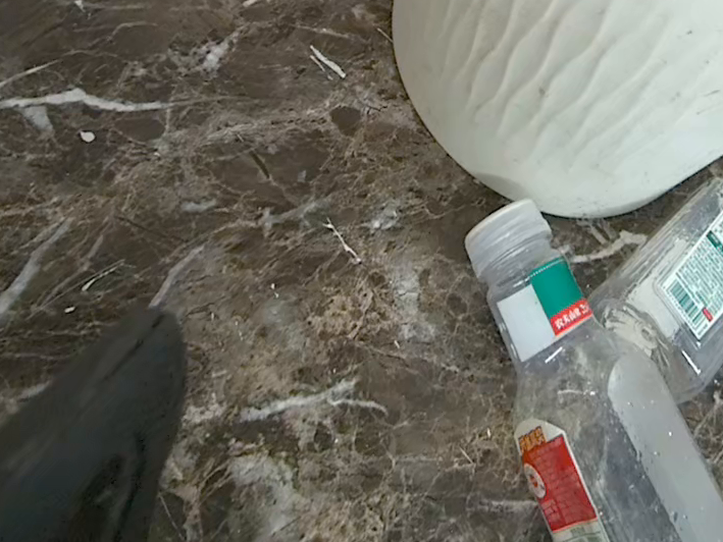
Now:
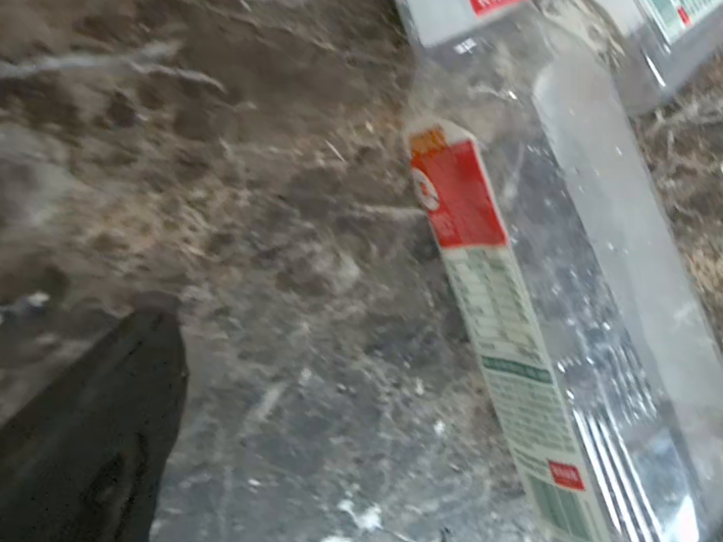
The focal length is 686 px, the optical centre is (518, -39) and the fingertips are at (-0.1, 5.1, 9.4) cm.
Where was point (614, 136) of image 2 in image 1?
[669, 422]
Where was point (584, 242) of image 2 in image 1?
[667, 522]
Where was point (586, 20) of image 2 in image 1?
[638, 325]
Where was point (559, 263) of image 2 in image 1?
out of view
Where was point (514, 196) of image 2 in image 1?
[604, 483]
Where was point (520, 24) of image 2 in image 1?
[590, 333]
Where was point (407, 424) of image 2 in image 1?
out of view
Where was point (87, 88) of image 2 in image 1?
[301, 422]
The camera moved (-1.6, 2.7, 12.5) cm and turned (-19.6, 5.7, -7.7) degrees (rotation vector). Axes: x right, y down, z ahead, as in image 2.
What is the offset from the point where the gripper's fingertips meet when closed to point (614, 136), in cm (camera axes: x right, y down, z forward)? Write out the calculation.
Same point in image 1: (669, 422)
Lens distortion: small, but non-square pixels can throw off triangulation
Depth by eye ≈ 20.8 cm
Right of the camera ≈ 2.9 cm
Down from the camera ≈ 4.9 cm
Offset = (right, down, depth) - fingertips = (2.9, 4.9, 20.8) - (-0.1, 5.1, 9.4) = (3.0, -0.2, 11.4) cm
Would closing now pinch that exact spot? no
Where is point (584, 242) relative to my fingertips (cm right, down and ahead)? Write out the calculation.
Same point in image 1: (667, 522)
Lens distortion: small, but non-square pixels can throw off triangulation
Depth by eye ≈ 19.2 cm
Right of the camera ≈ 1.9 cm
Down from the camera ≈ 7.4 cm
Offset = (right, down, depth) - fingertips = (1.9, 7.4, 19.2) - (-0.1, 5.1, 9.4) = (2.0, 2.3, 9.8) cm
Would closing now pinch that exact spot? no
